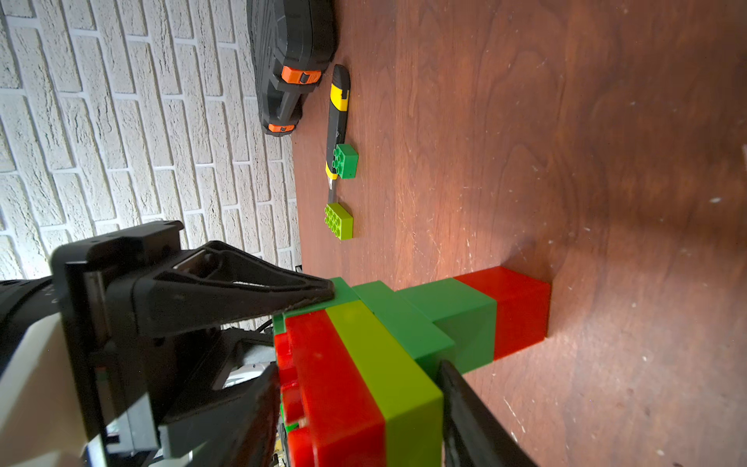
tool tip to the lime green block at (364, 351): 10 millimeters
